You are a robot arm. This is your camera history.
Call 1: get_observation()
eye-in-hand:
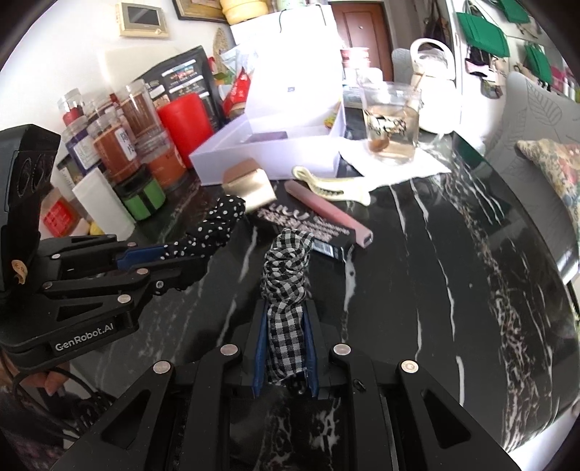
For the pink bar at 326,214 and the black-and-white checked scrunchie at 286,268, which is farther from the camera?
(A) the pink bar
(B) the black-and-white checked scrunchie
A

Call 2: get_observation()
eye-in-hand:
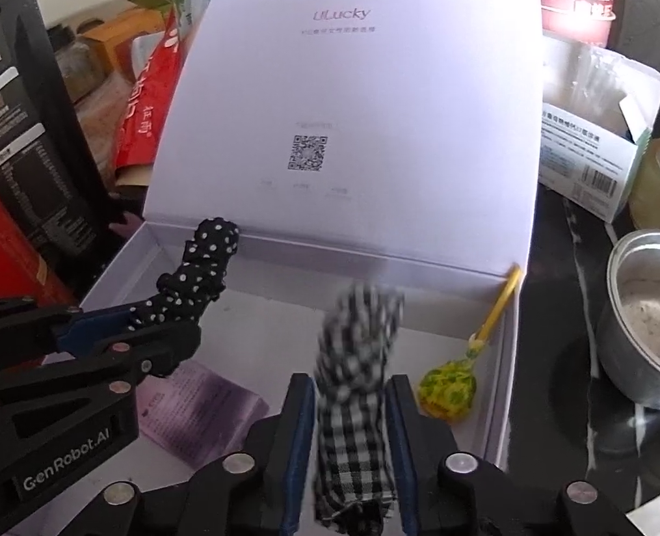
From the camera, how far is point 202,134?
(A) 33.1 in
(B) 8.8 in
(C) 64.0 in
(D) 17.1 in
B

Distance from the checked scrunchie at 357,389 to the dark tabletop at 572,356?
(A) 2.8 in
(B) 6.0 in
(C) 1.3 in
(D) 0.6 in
B

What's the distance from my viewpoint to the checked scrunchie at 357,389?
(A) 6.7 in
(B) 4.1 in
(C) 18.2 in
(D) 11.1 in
B

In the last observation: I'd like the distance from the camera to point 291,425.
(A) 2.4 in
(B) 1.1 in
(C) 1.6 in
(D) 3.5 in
D

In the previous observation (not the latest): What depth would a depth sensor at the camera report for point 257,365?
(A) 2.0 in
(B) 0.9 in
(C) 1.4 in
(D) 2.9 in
D

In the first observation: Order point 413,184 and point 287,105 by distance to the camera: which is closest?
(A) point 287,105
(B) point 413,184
B

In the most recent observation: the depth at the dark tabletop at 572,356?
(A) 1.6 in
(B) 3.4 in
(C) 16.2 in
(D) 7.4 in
D

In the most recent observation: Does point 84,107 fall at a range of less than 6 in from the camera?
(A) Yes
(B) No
B

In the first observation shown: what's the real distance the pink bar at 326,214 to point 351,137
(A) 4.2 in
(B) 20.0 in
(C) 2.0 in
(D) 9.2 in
D

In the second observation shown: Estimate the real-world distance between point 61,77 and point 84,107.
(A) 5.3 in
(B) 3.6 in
A

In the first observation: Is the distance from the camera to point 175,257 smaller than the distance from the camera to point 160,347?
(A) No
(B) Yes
B

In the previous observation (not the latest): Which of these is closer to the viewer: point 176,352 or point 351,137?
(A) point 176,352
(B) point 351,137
A

